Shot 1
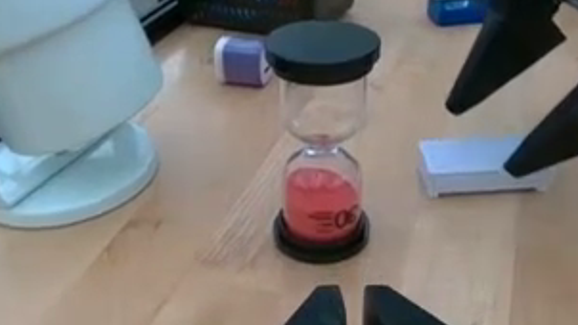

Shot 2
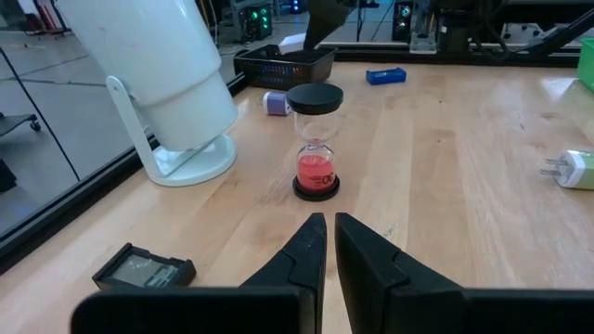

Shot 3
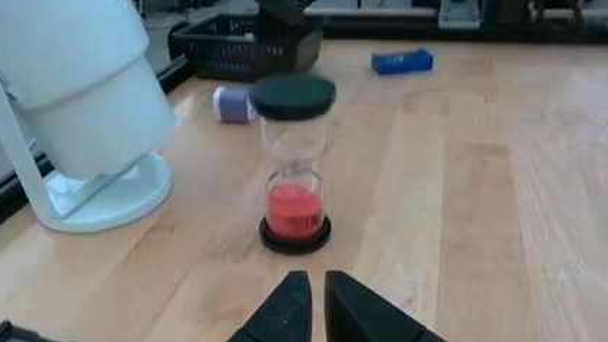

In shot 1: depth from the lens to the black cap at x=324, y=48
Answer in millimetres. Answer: Seen from the camera, the black cap at x=324, y=48 lies at a depth of 239mm.
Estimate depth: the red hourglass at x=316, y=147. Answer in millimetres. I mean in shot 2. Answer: The z-distance from the camera to the red hourglass at x=316, y=147 is 271mm.
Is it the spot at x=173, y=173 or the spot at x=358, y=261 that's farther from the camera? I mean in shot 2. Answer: From the camera's viewpoint, the farther of the spot at x=173, y=173 and the spot at x=358, y=261 is the spot at x=173, y=173.
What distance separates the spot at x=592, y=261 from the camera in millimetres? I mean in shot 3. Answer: The distance from the camera to the spot at x=592, y=261 is 269mm.
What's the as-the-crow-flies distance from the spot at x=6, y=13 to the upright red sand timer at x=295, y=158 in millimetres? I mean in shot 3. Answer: The distance from the spot at x=6, y=13 to the upright red sand timer at x=295, y=158 is 166mm.
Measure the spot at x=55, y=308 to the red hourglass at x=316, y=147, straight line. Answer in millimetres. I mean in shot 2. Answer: The Euclidean distance from the spot at x=55, y=308 to the red hourglass at x=316, y=147 measures 227mm.
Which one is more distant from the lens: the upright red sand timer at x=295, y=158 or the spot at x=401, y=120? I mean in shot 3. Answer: Measured from the camera, the farther of the upright red sand timer at x=295, y=158 and the spot at x=401, y=120 is the spot at x=401, y=120.
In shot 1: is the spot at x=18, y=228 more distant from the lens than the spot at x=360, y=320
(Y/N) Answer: Y
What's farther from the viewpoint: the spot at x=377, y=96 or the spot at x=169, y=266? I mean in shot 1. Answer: Comparing how far the spot at x=377, y=96 and the spot at x=169, y=266 are from the camera, the farther is the spot at x=377, y=96.
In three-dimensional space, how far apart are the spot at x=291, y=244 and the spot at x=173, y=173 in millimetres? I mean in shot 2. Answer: The actual distance between the spot at x=291, y=244 and the spot at x=173, y=173 is close to 275mm.
